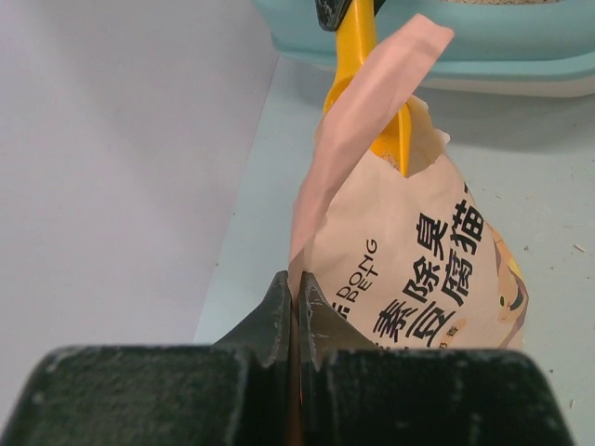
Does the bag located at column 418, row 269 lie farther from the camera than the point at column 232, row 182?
Nope

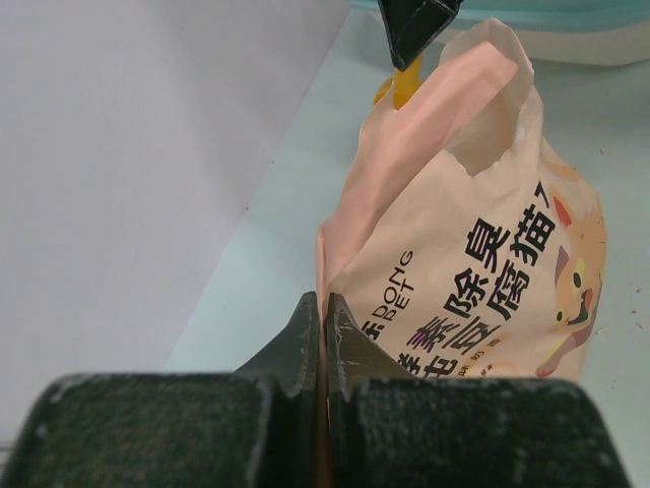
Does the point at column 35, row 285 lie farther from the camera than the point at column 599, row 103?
Yep

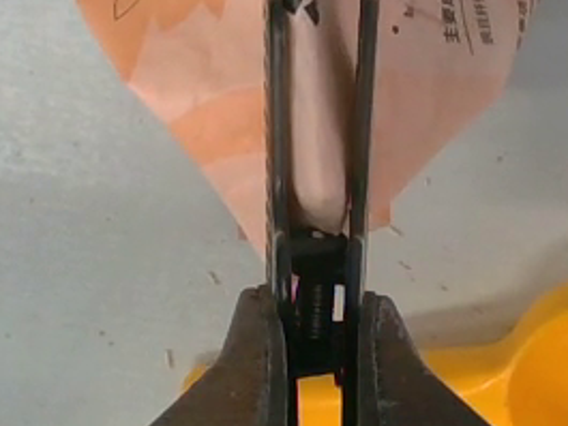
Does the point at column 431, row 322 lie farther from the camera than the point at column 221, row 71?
Yep

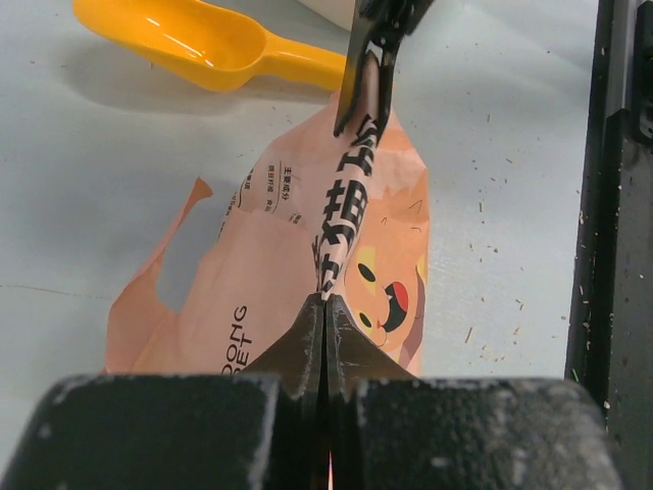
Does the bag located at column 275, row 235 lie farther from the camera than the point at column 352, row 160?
Yep

